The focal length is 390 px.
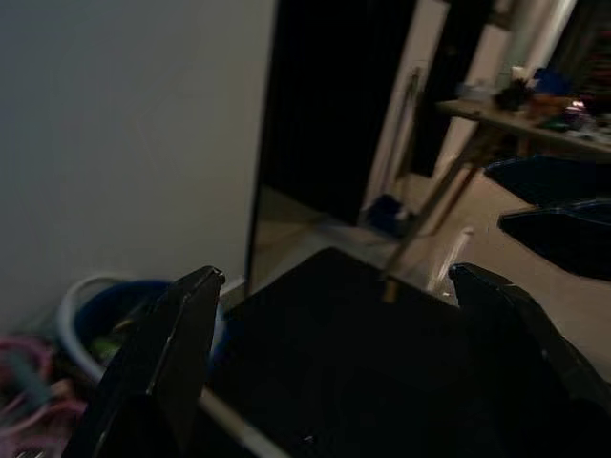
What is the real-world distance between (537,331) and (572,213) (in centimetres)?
10.1

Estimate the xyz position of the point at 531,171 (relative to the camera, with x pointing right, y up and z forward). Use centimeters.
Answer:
(11.4, 2.9, 20.0)

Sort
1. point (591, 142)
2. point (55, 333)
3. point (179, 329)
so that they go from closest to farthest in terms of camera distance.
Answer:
point (179, 329), point (55, 333), point (591, 142)

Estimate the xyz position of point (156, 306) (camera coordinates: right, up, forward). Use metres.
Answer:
(-0.033, -0.017, 0.083)

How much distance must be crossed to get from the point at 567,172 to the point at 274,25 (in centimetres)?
78.4

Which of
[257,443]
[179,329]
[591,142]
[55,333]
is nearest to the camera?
[179,329]

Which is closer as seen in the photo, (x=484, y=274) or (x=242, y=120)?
(x=484, y=274)

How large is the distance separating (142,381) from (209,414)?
33.91 inches

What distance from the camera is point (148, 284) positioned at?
0.744m

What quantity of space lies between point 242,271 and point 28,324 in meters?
0.545

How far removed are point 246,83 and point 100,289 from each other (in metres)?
0.503

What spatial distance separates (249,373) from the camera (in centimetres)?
91.9

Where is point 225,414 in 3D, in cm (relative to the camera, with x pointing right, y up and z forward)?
(-18.1, -40.1, 83.1)

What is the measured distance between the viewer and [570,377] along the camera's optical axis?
0.067m

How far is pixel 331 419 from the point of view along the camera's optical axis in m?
0.862

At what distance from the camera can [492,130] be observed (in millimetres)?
1147

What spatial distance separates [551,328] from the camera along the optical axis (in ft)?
0.249

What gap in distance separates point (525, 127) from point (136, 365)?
124.9 cm

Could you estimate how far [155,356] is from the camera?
2.76 inches

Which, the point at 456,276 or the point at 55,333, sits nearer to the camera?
the point at 456,276

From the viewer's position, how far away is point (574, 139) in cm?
105.2

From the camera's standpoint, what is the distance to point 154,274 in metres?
0.823

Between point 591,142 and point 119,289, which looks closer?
point 119,289
